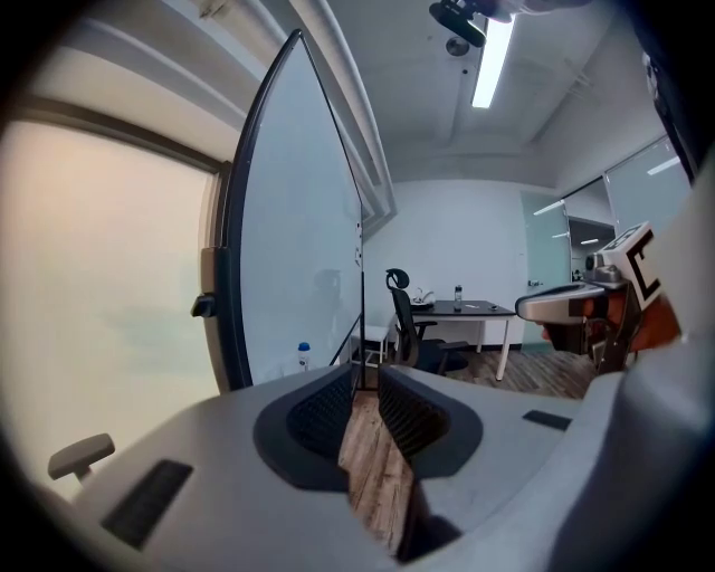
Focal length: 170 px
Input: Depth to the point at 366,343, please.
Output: That's 230.8 centimetres.
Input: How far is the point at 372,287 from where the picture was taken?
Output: About 241.3 centimetres.
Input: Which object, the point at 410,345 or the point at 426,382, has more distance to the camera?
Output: That's the point at 410,345.
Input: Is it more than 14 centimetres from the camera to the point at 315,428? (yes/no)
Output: No
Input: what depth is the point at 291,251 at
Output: It's roughly 29.5 centimetres from the lens.
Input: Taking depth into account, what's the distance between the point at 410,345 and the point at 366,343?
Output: They're about 120.4 centimetres apart.
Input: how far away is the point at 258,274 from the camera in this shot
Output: 20.9 centimetres.
